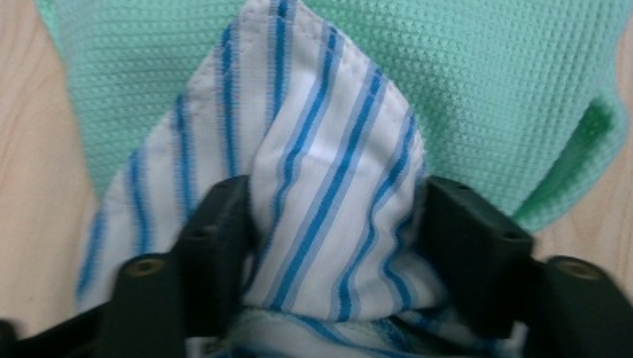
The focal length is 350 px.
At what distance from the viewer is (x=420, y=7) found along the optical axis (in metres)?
0.088

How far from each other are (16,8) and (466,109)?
146 millimetres

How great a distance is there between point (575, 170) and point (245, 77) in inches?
3.80

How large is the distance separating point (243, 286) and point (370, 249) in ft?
0.105

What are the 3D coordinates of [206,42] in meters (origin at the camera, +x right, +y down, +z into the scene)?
(-0.027, -0.034, 0.086)

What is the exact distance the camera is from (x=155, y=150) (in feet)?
0.291

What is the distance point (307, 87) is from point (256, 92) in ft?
0.042

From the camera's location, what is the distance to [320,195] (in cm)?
8.4

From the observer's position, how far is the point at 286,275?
83mm

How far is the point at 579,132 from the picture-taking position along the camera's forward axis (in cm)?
9.9

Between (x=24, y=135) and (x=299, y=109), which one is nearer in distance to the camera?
(x=299, y=109)

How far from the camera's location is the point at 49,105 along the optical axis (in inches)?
4.35

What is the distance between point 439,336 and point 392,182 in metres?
0.038

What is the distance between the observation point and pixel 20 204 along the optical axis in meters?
0.106

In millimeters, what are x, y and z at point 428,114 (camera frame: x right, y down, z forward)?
(28, -16, 89)

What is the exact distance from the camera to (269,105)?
87 millimetres

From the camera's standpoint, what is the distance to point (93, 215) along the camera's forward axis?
105 millimetres

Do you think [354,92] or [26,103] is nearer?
[354,92]

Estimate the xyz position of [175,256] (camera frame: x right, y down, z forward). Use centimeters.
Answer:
(-2.7, 1.5, 6.5)

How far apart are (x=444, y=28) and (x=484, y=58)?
0.015 meters
